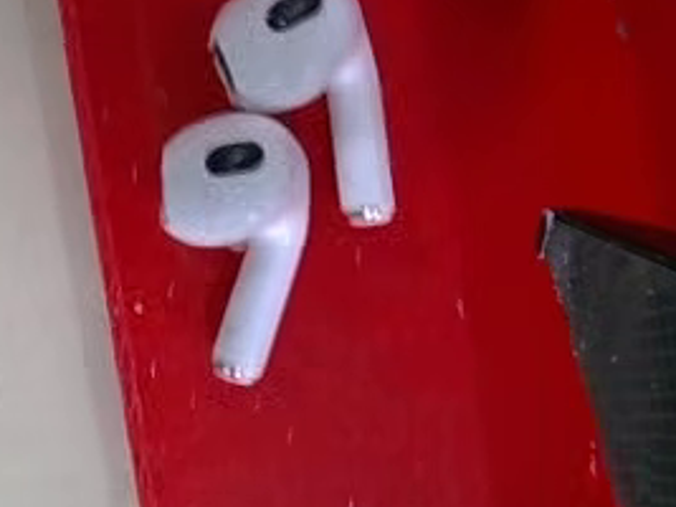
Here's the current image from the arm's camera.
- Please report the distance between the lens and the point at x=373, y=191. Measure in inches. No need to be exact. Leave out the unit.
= 6
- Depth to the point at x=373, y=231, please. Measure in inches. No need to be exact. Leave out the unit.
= 6
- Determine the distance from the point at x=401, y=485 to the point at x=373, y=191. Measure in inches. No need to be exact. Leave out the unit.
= 2
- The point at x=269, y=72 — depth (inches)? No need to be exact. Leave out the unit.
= 5
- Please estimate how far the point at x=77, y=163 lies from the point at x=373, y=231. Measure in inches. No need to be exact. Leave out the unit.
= 2
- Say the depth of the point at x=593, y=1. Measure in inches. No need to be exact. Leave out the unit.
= 6
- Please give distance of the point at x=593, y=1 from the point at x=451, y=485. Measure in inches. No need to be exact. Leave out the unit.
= 3
